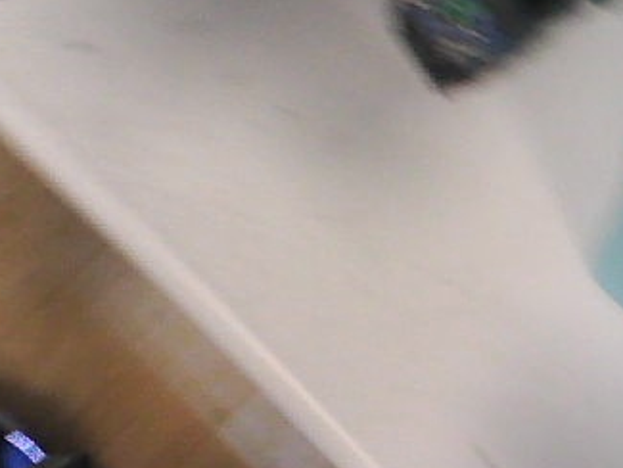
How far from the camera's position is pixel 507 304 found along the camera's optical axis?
340 millimetres

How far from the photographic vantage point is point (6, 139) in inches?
14.55

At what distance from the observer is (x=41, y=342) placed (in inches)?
43.92

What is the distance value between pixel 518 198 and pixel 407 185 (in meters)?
0.042

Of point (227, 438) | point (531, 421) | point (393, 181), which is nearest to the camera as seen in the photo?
point (531, 421)

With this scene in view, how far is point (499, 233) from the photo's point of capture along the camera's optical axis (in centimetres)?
34.8

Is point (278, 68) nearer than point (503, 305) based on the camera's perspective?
No

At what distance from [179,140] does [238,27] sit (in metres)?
0.051

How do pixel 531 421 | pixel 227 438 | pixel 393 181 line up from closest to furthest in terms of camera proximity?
pixel 531 421 → pixel 393 181 → pixel 227 438

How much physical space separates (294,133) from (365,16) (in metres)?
0.056

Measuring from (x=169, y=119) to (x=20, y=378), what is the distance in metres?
0.815

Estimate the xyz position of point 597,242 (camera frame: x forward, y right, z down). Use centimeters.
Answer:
(34.6, 10.6, 0.3)

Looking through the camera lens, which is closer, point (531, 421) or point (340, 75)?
point (531, 421)

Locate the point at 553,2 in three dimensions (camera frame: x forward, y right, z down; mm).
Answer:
(356, 91, -86)

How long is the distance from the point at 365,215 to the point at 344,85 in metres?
0.053

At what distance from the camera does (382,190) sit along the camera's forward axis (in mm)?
355

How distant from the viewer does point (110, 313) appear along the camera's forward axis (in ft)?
3.683

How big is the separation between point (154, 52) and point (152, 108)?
23 mm

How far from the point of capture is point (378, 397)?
0.331 m

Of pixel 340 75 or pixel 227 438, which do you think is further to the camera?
pixel 227 438

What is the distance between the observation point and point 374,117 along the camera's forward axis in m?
0.364

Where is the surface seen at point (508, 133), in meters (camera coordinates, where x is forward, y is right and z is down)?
(0.360, 0.076, -0.039)

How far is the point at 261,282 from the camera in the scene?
346 millimetres
